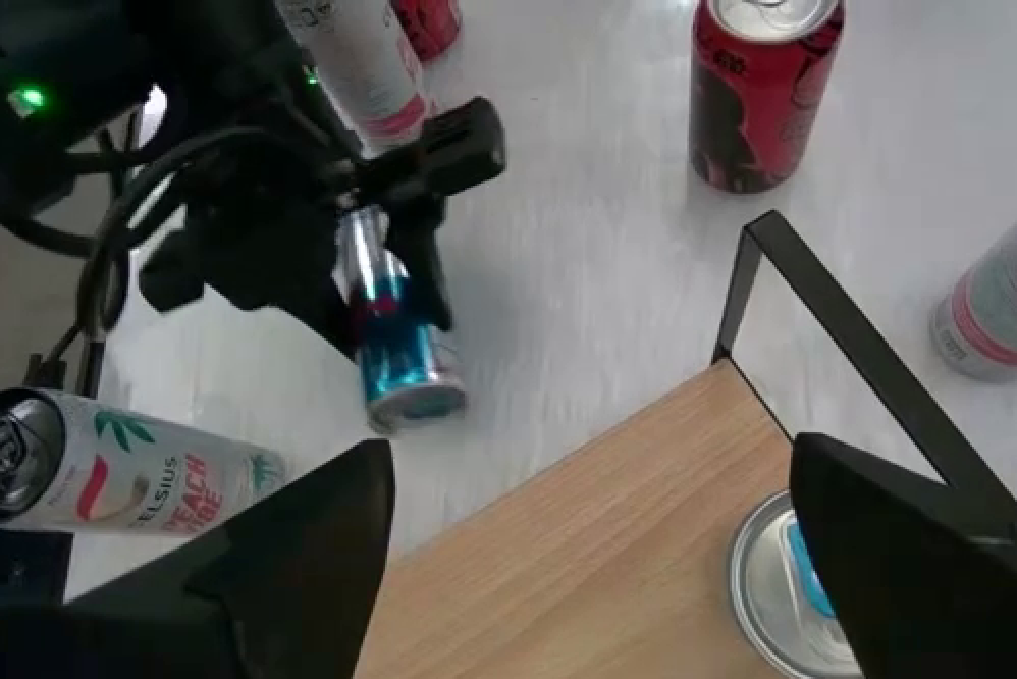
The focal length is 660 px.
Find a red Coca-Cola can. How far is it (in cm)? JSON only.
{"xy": [763, 39], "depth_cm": 27.2}
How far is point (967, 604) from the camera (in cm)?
7.2
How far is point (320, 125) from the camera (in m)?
0.264
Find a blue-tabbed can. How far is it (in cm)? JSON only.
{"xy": [414, 394], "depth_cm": 32.1}
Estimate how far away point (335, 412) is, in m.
0.406
